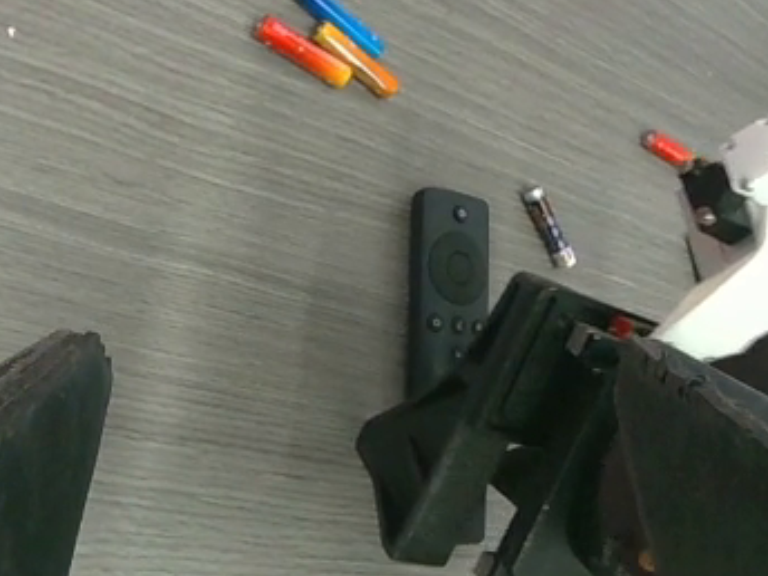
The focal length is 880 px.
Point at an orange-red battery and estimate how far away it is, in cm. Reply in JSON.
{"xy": [273, 32], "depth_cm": 34.9}
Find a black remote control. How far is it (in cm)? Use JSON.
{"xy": [447, 222], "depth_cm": 38.0}
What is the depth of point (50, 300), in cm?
29.2
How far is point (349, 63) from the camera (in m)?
0.370
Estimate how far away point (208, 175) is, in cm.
33.2
